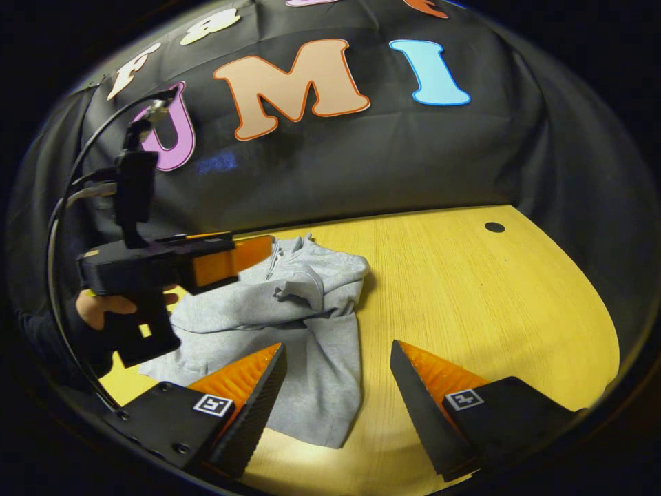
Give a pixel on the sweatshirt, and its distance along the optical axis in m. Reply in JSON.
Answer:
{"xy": [299, 311], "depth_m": 0.311}

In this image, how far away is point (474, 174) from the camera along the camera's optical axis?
0.497 m

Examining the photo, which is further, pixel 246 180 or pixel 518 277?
pixel 246 180

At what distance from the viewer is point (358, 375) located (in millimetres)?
220

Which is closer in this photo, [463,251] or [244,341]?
[244,341]

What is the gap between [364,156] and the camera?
53.2 centimetres

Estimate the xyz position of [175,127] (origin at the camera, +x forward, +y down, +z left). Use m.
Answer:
(0.457, -0.429, 0.485)

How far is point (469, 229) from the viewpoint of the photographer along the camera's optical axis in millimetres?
463

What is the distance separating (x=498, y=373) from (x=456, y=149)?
1.907 ft

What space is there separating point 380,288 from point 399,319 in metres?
0.084

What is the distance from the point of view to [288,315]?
31.2cm

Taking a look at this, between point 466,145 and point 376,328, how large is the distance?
564 millimetres

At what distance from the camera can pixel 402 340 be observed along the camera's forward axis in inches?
10.46

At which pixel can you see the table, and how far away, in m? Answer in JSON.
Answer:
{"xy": [512, 290], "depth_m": 0.275}

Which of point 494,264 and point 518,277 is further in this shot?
point 494,264

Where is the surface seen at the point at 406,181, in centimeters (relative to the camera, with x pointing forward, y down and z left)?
(55.2, -20.6, -20.6)

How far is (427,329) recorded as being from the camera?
0.883ft

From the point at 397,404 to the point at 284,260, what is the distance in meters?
0.427

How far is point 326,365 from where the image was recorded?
245 millimetres
